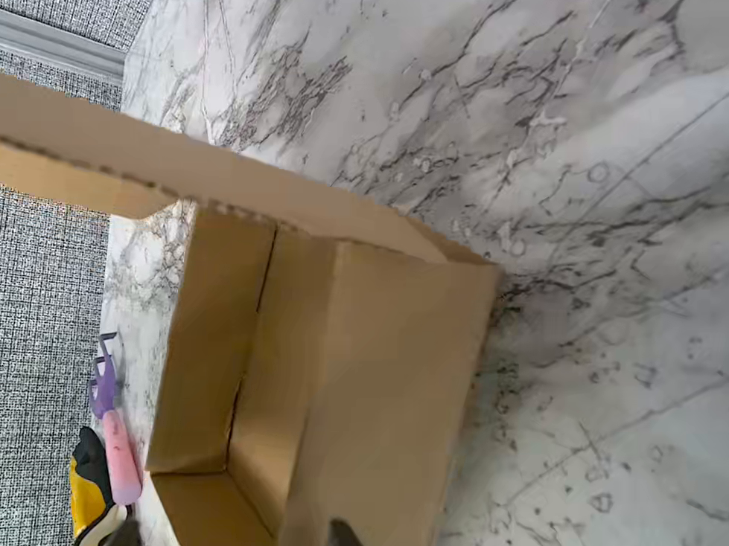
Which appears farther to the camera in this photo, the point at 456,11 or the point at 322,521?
the point at 456,11

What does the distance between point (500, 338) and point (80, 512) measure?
473 mm

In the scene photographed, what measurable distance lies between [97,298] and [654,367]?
73.9cm

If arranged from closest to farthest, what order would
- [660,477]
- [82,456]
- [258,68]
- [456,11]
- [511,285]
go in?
[660,477], [511,285], [456,11], [258,68], [82,456]

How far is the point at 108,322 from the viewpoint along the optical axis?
601 millimetres

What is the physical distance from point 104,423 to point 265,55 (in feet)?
1.24

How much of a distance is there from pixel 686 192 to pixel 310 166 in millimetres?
169

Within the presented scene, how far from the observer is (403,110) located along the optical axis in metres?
0.22

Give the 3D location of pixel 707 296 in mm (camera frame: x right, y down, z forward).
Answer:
(74, 5, 138)

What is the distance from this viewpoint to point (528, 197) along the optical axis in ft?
0.57

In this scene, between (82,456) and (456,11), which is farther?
(82,456)

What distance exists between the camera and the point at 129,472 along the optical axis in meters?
0.42

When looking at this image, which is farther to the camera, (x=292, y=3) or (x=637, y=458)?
(x=292, y=3)

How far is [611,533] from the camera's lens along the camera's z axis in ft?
0.48

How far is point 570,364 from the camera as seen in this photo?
159 mm

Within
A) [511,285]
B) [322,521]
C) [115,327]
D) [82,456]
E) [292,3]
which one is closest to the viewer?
[322,521]

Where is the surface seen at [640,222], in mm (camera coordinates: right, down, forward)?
(67, -12, 150)

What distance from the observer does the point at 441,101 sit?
0.21m

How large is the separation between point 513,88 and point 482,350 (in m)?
0.08

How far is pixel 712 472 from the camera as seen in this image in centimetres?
13.4

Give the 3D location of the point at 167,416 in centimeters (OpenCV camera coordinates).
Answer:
(-10.9, 7.5, 26.2)

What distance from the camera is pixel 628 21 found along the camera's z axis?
0.16 metres
